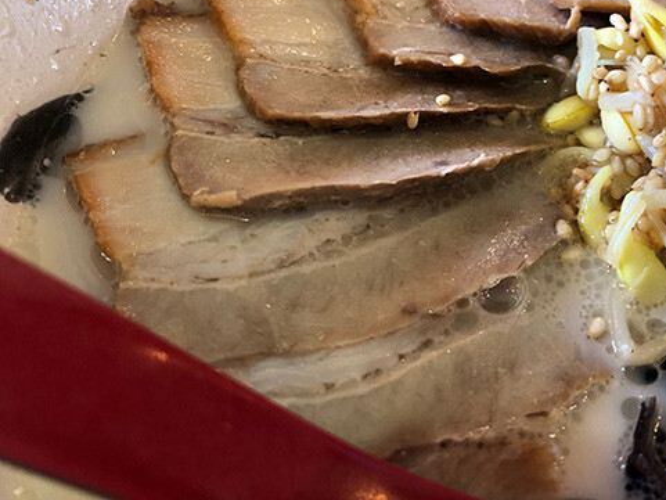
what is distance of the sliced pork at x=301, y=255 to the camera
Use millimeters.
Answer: 190 mm.
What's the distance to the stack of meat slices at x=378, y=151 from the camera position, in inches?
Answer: 7.8 in.
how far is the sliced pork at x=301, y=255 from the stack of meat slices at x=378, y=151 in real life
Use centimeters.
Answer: 2.3 cm.
